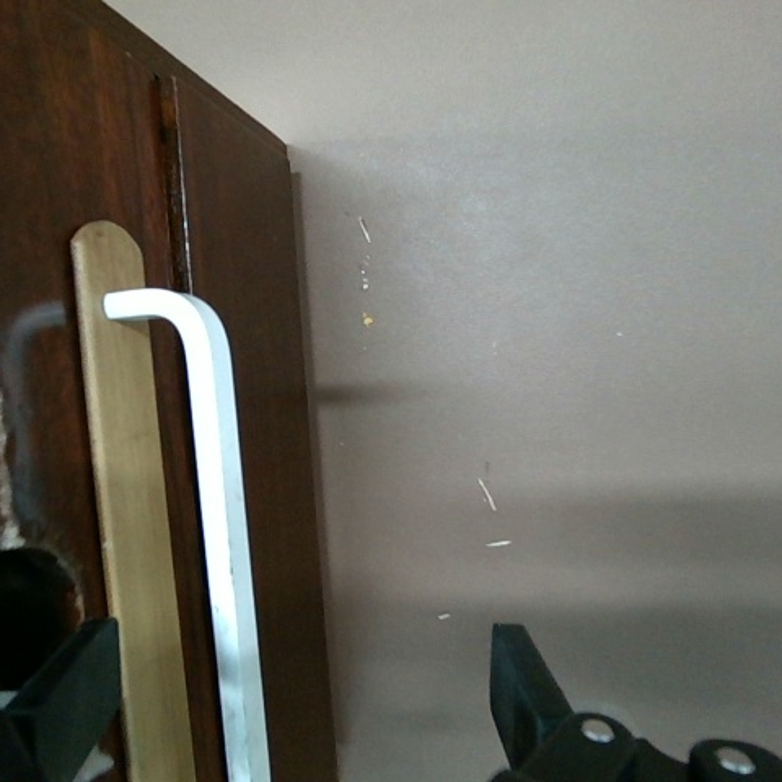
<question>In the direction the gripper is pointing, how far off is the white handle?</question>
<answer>about 6 millimetres</answer>
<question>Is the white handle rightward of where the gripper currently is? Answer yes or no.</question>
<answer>no</answer>
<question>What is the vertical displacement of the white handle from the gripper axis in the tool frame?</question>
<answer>75 millimetres up</answer>
